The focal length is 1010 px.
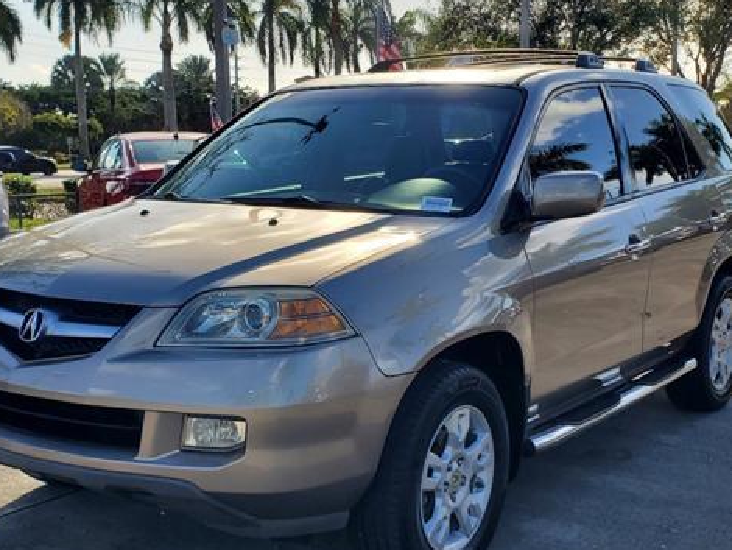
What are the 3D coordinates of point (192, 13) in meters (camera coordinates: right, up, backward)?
(-6.74, 10.13, -39.47)

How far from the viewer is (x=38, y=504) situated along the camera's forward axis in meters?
4.28

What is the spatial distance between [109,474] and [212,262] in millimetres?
749

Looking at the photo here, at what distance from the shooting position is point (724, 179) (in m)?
5.76

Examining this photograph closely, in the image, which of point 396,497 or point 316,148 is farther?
point 316,148

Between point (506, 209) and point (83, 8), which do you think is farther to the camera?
point (83, 8)

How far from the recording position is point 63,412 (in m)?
3.16

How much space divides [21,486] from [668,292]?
3201mm

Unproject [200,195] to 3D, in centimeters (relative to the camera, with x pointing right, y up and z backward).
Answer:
(-73, 35, -447)

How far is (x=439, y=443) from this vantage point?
3473 millimetres

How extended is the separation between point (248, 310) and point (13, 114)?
69218 mm

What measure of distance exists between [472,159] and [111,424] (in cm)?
182

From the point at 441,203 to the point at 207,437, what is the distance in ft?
4.52

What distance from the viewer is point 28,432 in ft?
10.7

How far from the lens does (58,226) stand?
13.4 ft

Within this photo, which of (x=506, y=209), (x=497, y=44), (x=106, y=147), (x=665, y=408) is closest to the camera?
(x=506, y=209)

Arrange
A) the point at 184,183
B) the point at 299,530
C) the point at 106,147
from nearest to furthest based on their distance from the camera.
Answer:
the point at 299,530
the point at 184,183
the point at 106,147

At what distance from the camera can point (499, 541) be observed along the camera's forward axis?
397cm

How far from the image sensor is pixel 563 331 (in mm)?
4102

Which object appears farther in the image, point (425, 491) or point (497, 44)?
point (497, 44)

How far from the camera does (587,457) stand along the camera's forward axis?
16.6 ft

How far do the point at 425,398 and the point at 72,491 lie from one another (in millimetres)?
1956

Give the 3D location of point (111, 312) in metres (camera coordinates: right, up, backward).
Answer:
(-0.80, -0.12, -3.15)
